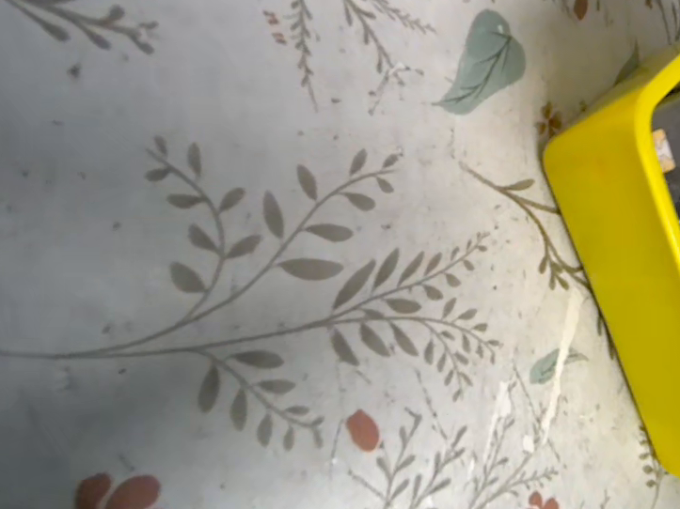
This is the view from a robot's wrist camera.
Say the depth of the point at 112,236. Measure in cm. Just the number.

11.7

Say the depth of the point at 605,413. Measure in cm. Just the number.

18.0

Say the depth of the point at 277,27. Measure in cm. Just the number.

13.1

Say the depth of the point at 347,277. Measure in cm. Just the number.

13.8

